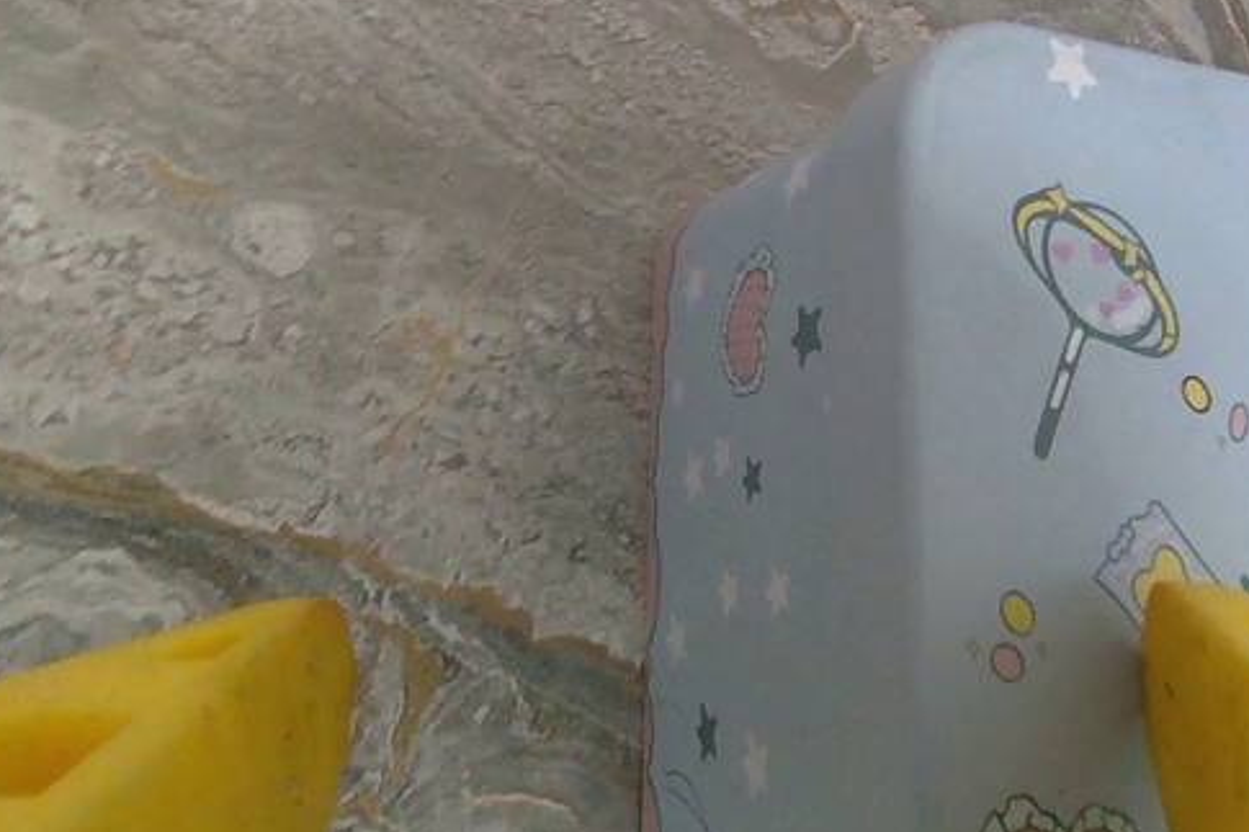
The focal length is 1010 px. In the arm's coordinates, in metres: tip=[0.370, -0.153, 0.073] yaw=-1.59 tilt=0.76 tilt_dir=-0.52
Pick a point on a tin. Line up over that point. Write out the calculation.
Tin: at (915, 426)
Where the gripper would land: (563, 591)
Gap right in the image ~ 0.012 m
Gap up in the image ~ 0.020 m
Image right, in the arm's axes = (cos(yaw), sin(yaw)) = (cos(-1.59), sin(-1.59)) = (-0.019, -1.000)
Image up, in the arm's axes = (-sin(yaw), cos(yaw)) = (1.000, -0.019)
Move = gap right * image right + gap up * image up = 0.012 * (-0.019, -1.000) + 0.020 * (1.000, -0.019) = (0.020, -0.012) m
Goal = tip + move = (0.370, -0.153) + (0.020, -0.012) = (0.390, -0.165) m
Distance to move = sqrt(0.020**2 + (-0.012)**2) = 0.023 m
Lined up before moving (within 0.02 m)? 0.023 >= 0.02, so no
